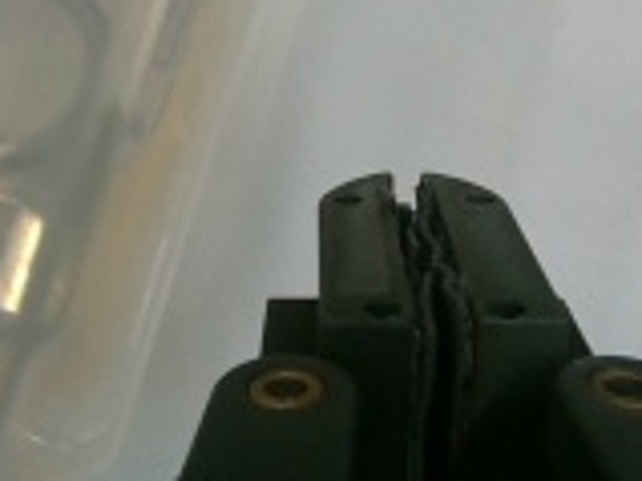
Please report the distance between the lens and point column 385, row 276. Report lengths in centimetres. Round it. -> 9 centimetres.
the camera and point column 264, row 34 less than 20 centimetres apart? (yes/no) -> No.
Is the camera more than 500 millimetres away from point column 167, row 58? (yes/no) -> No.
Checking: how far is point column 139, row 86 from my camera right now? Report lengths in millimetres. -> 346 millimetres.
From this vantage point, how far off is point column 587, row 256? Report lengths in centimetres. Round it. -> 33 centimetres.
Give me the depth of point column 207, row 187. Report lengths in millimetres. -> 346 millimetres.
